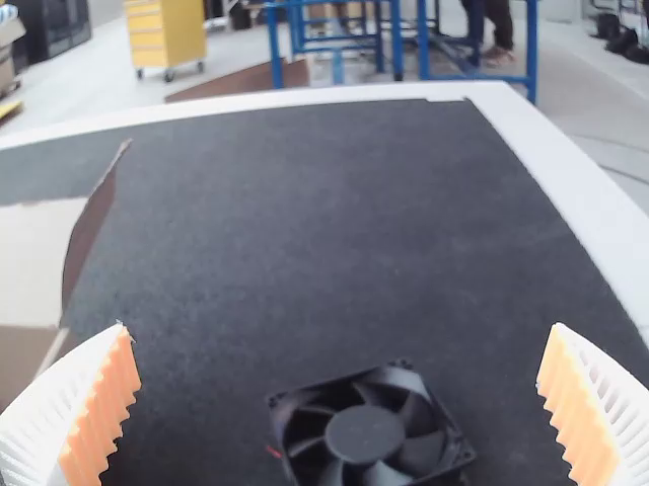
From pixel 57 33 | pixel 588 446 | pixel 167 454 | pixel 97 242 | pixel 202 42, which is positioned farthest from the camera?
pixel 57 33

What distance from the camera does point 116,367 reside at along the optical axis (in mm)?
113

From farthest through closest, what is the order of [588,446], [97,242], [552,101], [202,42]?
[202,42], [552,101], [97,242], [588,446]

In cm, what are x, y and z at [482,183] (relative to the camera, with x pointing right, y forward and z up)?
(14.9, 53.6, 7.1)

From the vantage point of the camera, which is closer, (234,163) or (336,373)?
(336,373)

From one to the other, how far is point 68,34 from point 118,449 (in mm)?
5237

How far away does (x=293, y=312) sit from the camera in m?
0.39

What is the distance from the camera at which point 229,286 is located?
421 mm

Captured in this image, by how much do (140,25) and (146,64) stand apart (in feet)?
0.93

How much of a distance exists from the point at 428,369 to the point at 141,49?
3.48 meters

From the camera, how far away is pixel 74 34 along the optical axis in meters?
4.44

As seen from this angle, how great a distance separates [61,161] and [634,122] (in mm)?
2572

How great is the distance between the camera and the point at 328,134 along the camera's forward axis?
0.66 metres

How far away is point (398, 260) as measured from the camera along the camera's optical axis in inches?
17.20

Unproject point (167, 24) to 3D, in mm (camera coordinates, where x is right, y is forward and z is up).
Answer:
(-1032, 3098, 1452)

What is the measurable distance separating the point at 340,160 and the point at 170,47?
297.3 centimetres

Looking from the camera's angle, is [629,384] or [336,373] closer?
[629,384]

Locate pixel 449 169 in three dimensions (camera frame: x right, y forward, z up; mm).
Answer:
(121, 563, 89)

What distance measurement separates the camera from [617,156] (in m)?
2.00

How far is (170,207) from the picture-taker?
1.743 ft

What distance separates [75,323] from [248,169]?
270 mm

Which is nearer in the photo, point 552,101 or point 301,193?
point 301,193

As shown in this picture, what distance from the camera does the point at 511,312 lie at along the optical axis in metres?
0.38
